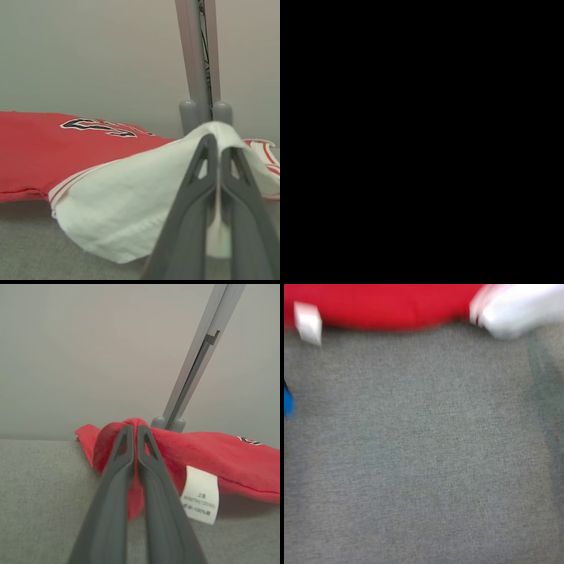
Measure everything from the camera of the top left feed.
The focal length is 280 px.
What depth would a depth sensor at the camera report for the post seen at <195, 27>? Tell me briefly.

I'd estimate 0.468 m.

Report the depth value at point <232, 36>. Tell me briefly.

About 0.442 m from the camera.

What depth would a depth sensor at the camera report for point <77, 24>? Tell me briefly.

Estimated at 0.556 m.

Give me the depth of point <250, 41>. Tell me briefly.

Depth: 0.433 m.

